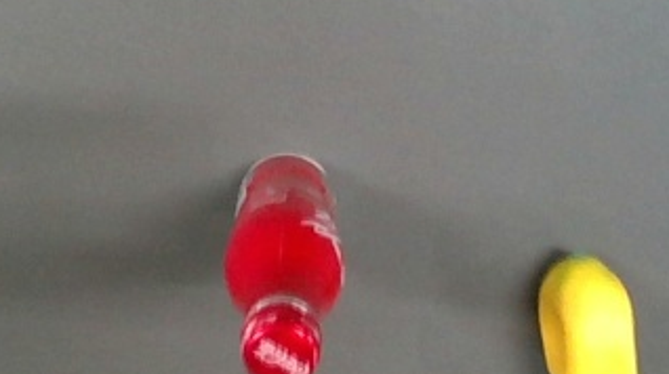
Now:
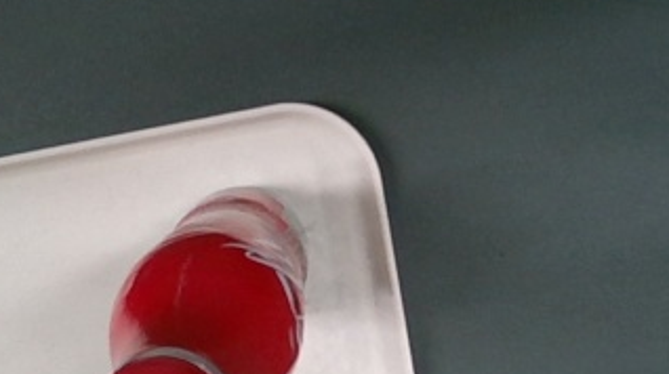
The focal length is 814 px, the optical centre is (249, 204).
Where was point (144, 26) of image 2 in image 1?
out of view
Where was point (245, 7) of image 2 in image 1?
out of view
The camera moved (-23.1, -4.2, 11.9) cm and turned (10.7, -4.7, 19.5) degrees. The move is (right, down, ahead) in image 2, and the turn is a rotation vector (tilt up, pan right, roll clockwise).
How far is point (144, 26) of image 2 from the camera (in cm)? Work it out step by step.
Match in image 1: out of view, so can't triangulate
Estimated depth ≈ 31.3 cm
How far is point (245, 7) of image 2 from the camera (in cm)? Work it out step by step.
Match in image 1: out of view, so can't triangulate
Estimated depth ≈ 31.0 cm
